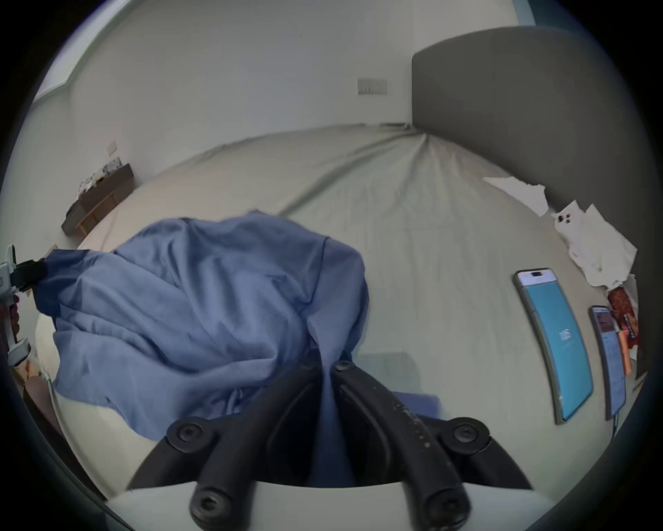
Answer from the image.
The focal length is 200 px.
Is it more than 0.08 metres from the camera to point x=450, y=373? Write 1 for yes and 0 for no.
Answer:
1
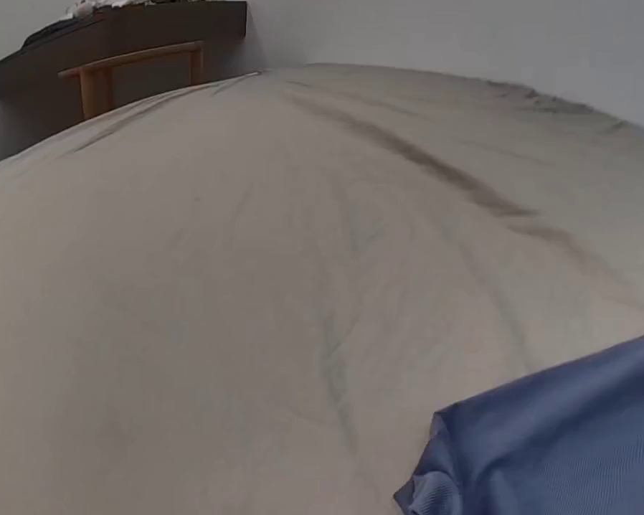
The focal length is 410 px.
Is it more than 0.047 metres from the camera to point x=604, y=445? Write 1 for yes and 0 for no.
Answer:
1
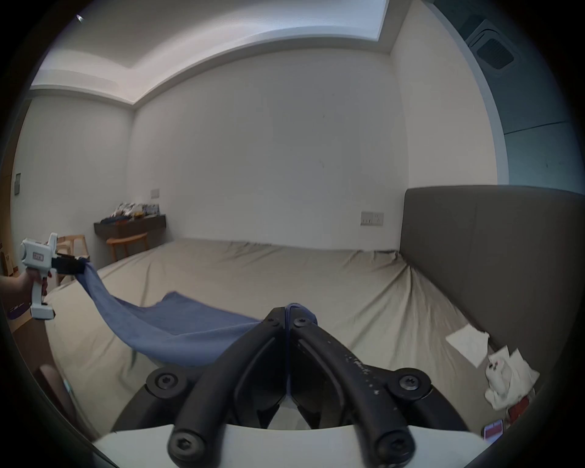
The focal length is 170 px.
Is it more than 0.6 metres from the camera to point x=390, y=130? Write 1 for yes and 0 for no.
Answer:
1
